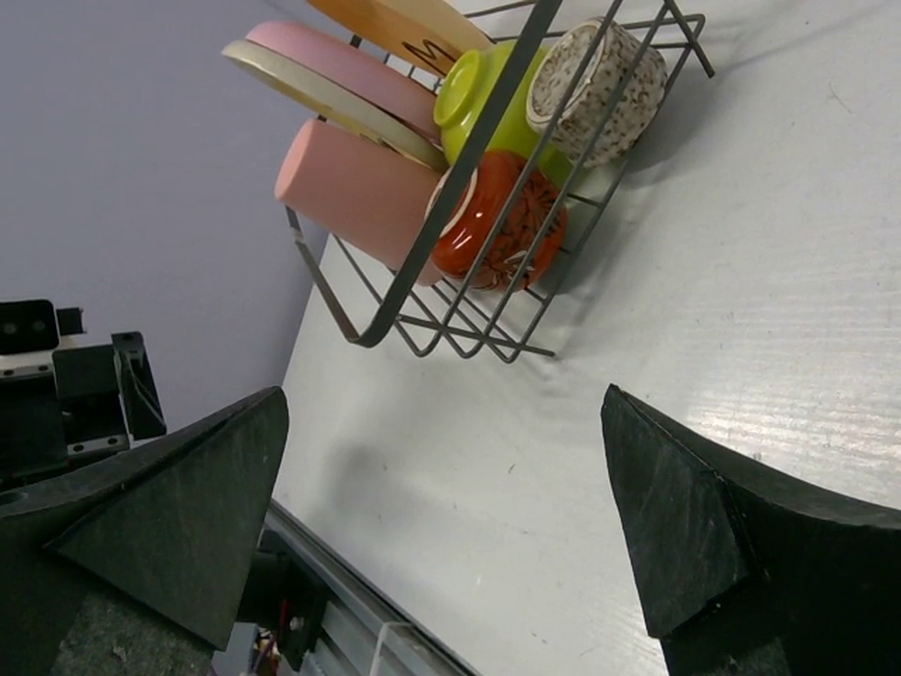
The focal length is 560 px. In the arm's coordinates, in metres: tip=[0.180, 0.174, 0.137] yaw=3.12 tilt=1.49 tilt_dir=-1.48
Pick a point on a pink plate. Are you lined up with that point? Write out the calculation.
Pink plate: pixel (339, 62)
Going straight down, the gripper lands at: (736, 488)
Gap right in the image ≈ -0.111 m
Gap up in the image ≈ 0.288 m
Image right, in the arm's axes = (cos(yaw), sin(yaw)) = (cos(3.12), sin(3.12)) = (-1.000, 0.022)
Image up, in the arm's axes = (-sin(yaw), cos(yaw)) = (-0.022, -1.000)
Move = gap right · image right + gap up · image up = -0.111 · (-1.000, 0.022) + 0.288 · (-0.022, -1.000) = (0.105, -0.290) m
New position = tip + move = (0.180, 0.174) + (0.105, -0.290) = (0.285, -0.116) m
Distance to move = √(0.105² + (-0.290)²) = 0.308 m
Lined up (within 0.02 m)? 0.308 ≥ 0.02, so no
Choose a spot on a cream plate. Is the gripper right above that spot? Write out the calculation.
Cream plate: pixel (286, 76)
Going straight down, the gripper lands at: (736, 488)
Gap right in the image ≈ -0.130 m
Gap up in the image ≈ 0.271 m
Image right, in the arm's axes = (cos(yaw), sin(yaw)) = (cos(3.12), sin(3.12)) = (-1.000, 0.022)
Image up, in the arm's axes = (-sin(yaw), cos(yaw)) = (-0.022, -1.000)
Move = gap right · image right + gap up · image up = -0.130 · (-1.000, 0.022) + 0.271 · (-0.022, -1.000) = (0.124, -0.274) m
New position = tip + move = (0.180, 0.174) + (0.124, -0.274) = (0.304, -0.100) m
Distance to move = √(0.124² + (-0.274)²) = 0.301 m
Lined up (within 0.02 m)? 0.301 ≥ 0.02, so no
